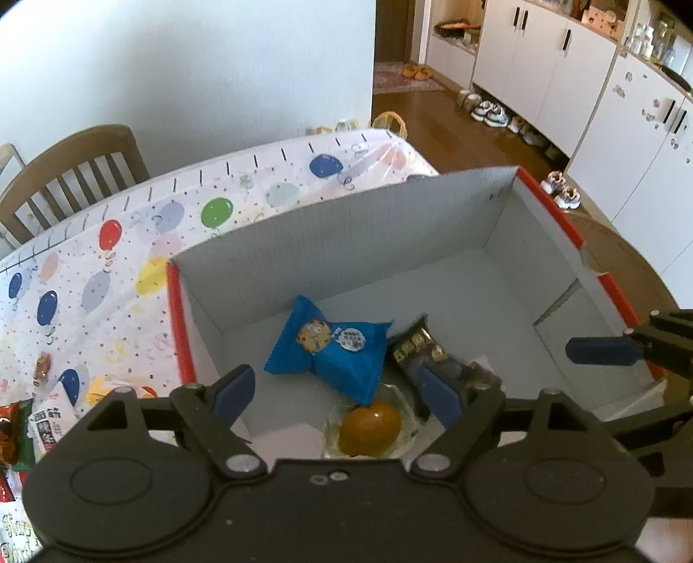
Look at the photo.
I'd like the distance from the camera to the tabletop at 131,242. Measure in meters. 0.316 meters
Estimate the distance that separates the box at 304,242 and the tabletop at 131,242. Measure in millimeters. 244 millimeters
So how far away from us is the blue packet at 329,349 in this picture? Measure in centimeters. 21.6 centimeters
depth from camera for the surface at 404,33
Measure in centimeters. 199.2 centimeters
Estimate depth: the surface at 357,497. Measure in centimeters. 5.2 centimeters
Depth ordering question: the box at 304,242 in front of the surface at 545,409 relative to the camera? No
